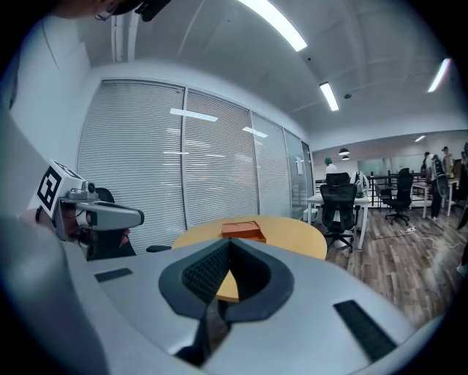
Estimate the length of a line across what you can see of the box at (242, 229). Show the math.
Real size ≈ 24.8 cm
Opposite edges: (222, 227), (261, 232)
Size in the image = √((261 - 222)² + (232 - 227)²) = 39 px
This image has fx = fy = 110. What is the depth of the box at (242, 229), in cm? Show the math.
Depth = focal length · real size / size in the image = 110 · 24.8 / 39 = 69.9 cm
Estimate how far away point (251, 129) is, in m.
1.71
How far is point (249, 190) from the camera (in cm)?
162.1
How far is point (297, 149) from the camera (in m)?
2.75
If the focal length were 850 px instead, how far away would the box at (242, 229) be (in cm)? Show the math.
Depth = focal length · real size / size in the image = 850 · 24.8 / 39 = 540.5 cm
